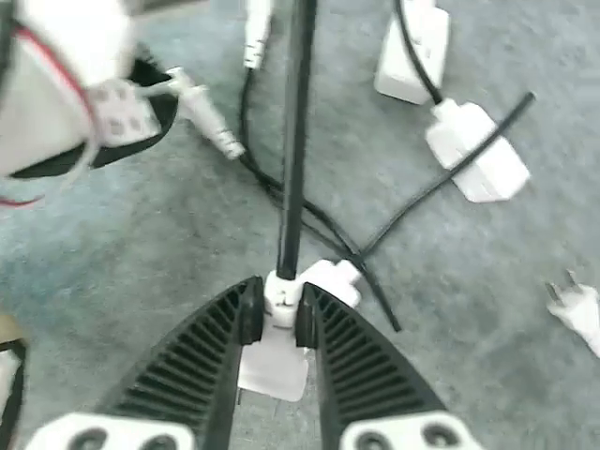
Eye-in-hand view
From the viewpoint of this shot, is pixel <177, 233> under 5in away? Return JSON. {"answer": false}
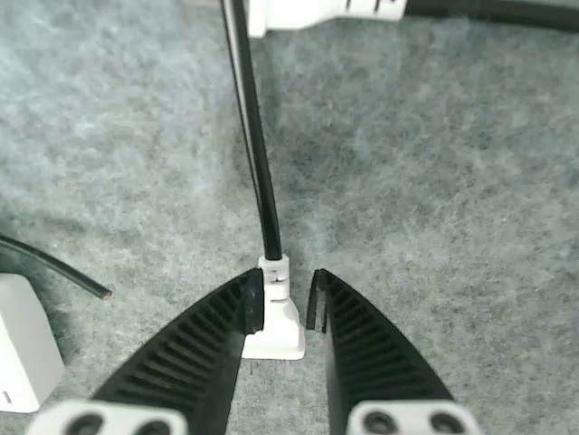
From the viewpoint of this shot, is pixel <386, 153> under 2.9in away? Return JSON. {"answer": false}
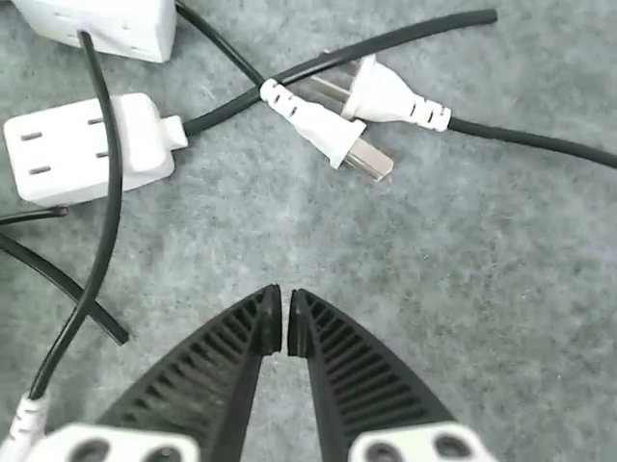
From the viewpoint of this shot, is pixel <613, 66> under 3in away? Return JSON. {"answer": false}
